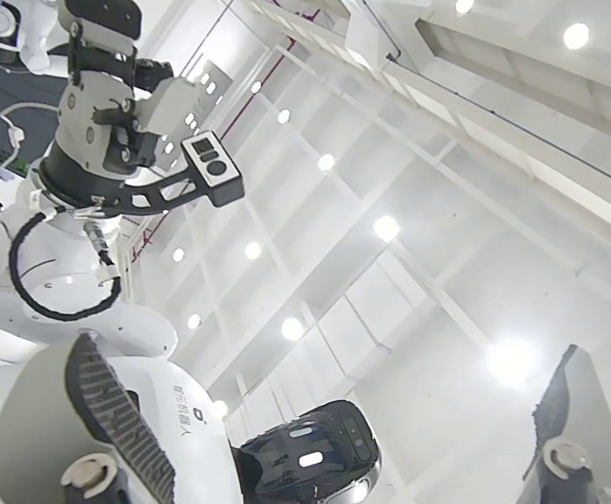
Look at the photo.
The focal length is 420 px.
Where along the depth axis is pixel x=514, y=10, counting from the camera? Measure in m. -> Approximately 4.94m
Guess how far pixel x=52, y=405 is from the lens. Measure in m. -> Approximately 0.08m
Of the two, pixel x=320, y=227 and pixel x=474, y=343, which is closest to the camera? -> Pixel x=474, y=343
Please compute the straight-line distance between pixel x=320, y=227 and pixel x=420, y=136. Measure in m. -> Approximately 1.83m
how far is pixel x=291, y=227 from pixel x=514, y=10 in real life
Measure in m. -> Approximately 3.92m
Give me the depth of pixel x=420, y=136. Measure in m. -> Approximately 5.82m
